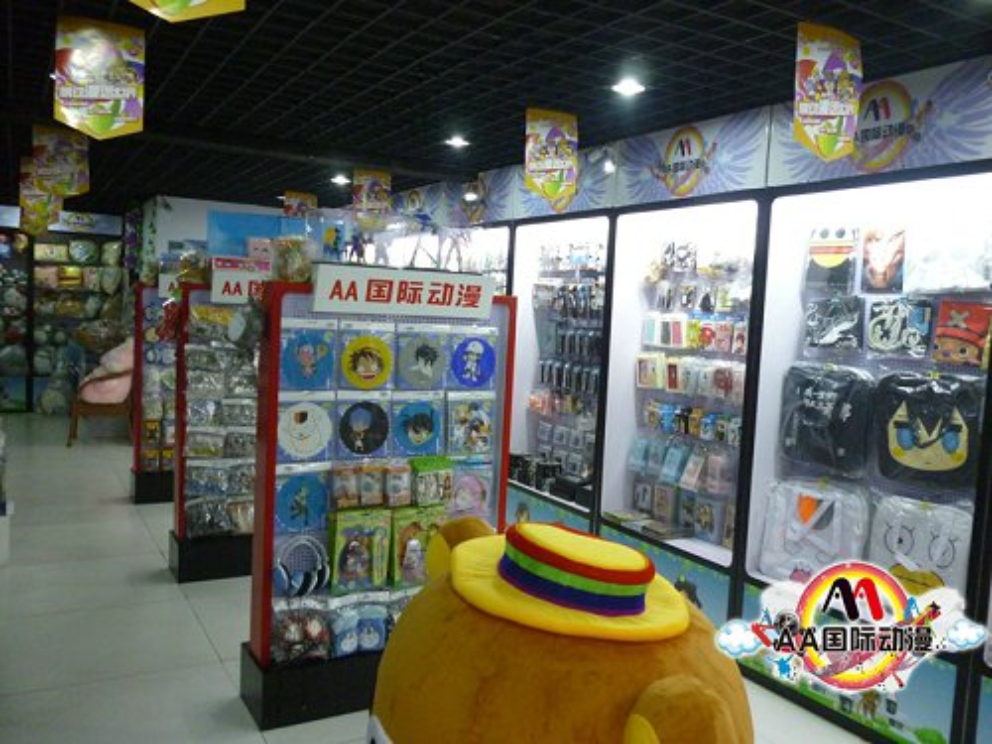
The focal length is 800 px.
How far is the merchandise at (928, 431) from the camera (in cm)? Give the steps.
Edges: (928, 374), (928, 487)
Real span ~ 40.9 cm
Apparent span = 487 - 374 = 113 px
Distance from the camera = focal length * real span / apparent span = 800 * 40.9 / 113 = 289.6 cm
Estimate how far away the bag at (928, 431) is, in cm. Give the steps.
Edges: (928, 374), (928, 488)
Real span ~ 41.1 cm
Apparent span = 488 - 374 = 114 px
Distance from the camera = focal length * real span / apparent span = 800 * 41.1 / 114 = 288.4 cm
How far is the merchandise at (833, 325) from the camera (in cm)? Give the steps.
Edges: (804, 321), (863, 321)
Real span ~ 24.1 cm
Apparent span = 863 - 804 = 59 px
Distance from the camera = focal length * real span / apparent span = 800 * 24.1 / 59 = 326.8 cm
